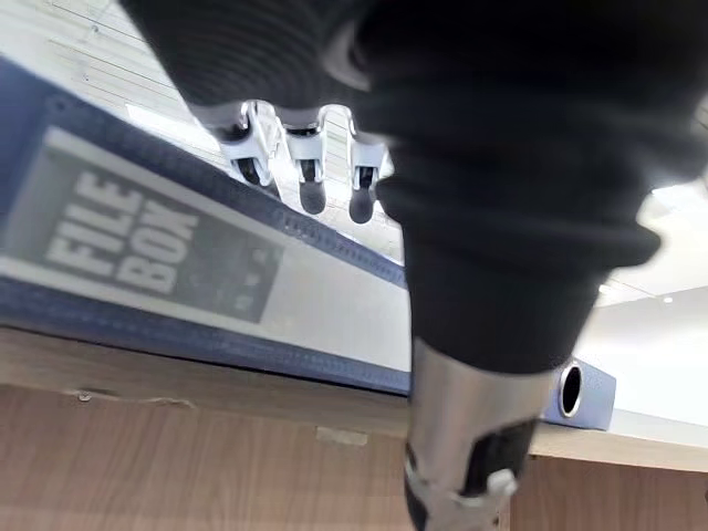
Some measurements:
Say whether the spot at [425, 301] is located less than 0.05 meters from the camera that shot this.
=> no
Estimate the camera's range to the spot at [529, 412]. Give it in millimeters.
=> approximately 67 millimeters
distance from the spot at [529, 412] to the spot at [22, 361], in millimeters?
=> approximately 112 millimeters
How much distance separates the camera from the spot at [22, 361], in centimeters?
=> approximately 7.5 centimeters
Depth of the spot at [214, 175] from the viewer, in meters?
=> approximately 0.071 meters
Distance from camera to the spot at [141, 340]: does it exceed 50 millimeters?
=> yes
